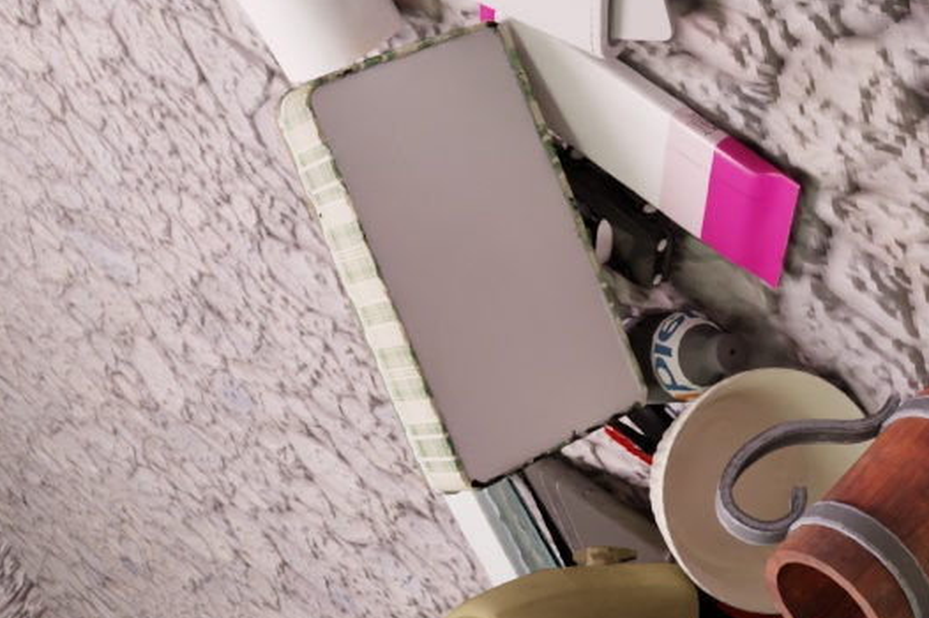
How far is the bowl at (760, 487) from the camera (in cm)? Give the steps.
Edges: (819, 376), (703, 592)
Real size ≈ 11.9 cm
Size in pixels = √((819 - 703)² + (592 - 376)²) = 245 px
Focal length ≈ 1620 px
Distance from the camera = focal length × real size / size in pixels = 1620 × 11.9 / 245 = 78.7 cm
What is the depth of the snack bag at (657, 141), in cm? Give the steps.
Edges: (513, 32), (793, 227)
Real size ≈ 16.0 cm
Size in pixels = √((793 - 513)² + (227 - 32)²) = 341 px
Distance from the camera = focal length × real size / size in pixels = 1620 × 16.0 / 341 = 76.0 cm
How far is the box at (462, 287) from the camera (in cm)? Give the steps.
Edges: (385, 54), (549, 455)
Real size ≈ 20.5 cm
Size in pixels = √((549 - 385)² + (455 - 54)²) = 433 px
Distance from the camera = focal length × real size / size in pixels = 1620 × 20.5 / 433 = 76.7 cm
